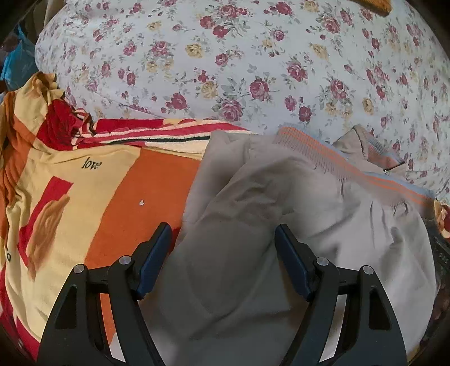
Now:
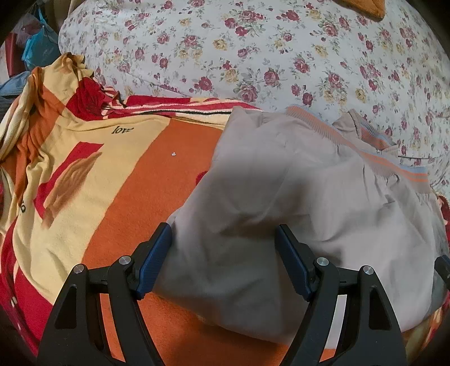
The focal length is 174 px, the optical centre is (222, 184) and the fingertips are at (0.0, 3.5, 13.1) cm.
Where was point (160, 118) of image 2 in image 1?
[129, 148]
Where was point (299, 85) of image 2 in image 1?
[295, 97]
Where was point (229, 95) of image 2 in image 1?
[208, 114]
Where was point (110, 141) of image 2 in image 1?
[79, 180]
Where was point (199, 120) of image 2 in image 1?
[172, 149]
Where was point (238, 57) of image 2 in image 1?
[216, 64]
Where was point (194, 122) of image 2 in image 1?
[168, 152]
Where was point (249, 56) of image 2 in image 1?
[231, 62]
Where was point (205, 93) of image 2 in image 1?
[179, 112]
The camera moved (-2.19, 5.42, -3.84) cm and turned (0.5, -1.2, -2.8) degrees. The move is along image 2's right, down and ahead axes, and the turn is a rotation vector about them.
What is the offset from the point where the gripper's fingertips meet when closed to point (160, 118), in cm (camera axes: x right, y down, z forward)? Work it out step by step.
Match in image 1: (129, 148)
Lens distortion: too large to triangulate
Depth ≈ 25.7 cm
Right of the camera ≈ -10.2 cm
Down from the camera ≈ -10.9 cm
Offset = (right, down, depth) - fingertips = (-10.2, -10.9, 25.7) - (0.0, 3.5, 13.1) = (-10.2, -14.4, 12.6) cm
Would closing now pinch that exact spot? no
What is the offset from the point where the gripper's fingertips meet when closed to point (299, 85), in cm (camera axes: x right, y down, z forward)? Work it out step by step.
Match in image 1: (295, 97)
Lens distortion: too large to triangulate
Depth ≈ 22.9 cm
Right of the camera ≈ 12.5 cm
Down from the camera ≈ -16.1 cm
Offset = (right, down, depth) - fingertips = (12.5, -16.1, 22.9) - (0.0, 3.5, 13.1) = (12.5, -19.6, 9.8) cm
Would closing now pinch that exact spot? no
